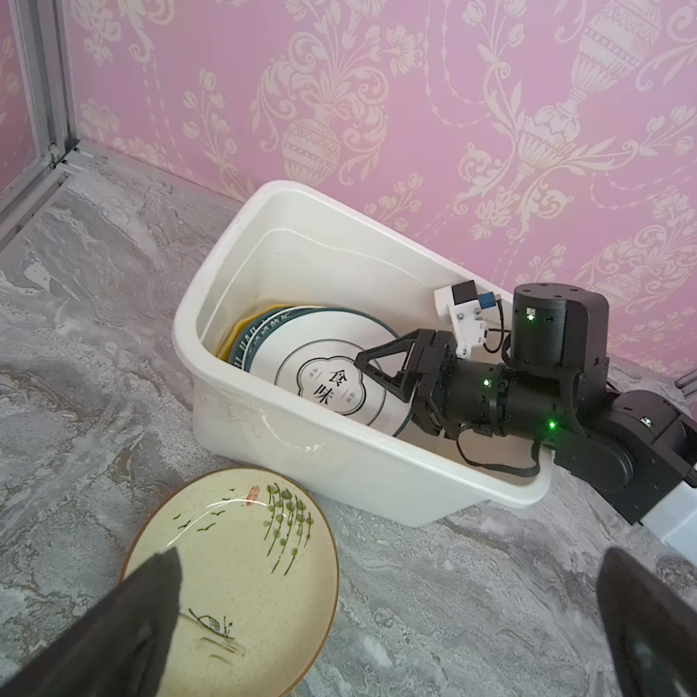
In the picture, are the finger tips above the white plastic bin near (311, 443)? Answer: No.
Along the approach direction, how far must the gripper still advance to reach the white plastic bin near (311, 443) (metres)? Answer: It's 0.219 m.
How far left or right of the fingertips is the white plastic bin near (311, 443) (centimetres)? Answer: That's 6.0 cm left.
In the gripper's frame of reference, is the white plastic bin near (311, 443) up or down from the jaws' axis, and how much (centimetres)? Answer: Shift 15.3 cm down.
